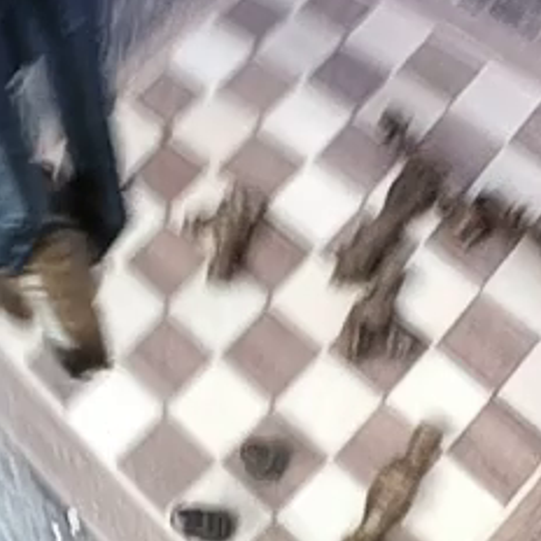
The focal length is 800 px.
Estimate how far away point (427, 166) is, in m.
0.318
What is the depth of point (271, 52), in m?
0.369
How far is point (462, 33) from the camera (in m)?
0.345
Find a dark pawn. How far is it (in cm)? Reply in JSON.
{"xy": [206, 525], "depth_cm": 28.3}
